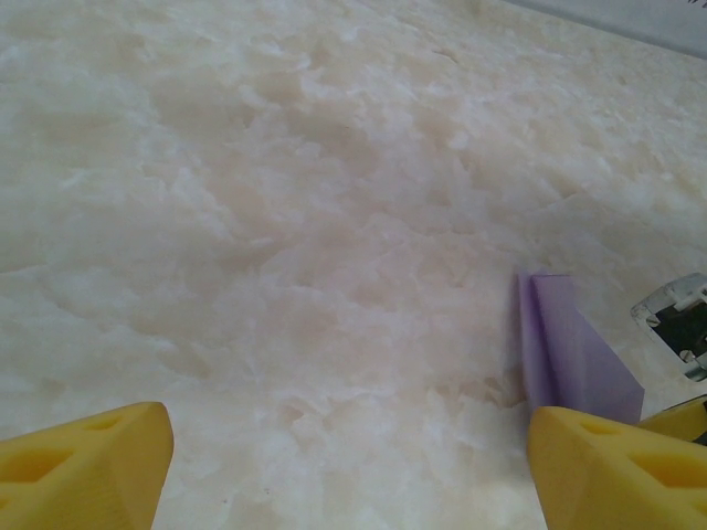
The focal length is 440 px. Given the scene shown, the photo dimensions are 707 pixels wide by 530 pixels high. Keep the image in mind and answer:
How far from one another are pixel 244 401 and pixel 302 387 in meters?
0.033

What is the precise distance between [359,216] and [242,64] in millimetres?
154

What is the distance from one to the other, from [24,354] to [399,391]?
203 mm

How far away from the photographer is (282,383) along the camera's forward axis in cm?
24.7

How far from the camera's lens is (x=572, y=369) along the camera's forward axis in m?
0.301

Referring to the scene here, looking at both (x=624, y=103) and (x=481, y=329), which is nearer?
(x=481, y=329)

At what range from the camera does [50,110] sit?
27.6cm

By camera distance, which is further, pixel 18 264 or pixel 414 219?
pixel 414 219

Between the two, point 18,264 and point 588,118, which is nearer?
point 18,264

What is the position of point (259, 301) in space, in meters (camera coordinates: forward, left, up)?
(0.263, 0.053, -0.020)

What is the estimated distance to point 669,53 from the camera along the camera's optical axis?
0.545m

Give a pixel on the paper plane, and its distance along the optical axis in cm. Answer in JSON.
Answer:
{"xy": [570, 353], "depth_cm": 30.5}

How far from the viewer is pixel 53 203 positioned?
0.252 meters

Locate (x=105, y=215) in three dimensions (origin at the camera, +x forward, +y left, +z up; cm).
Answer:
(25.8, 14.4, 3.2)

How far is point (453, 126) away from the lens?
37.5cm

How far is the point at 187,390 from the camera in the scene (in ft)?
0.761

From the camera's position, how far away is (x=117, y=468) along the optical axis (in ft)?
0.244

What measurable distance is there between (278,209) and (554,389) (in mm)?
224
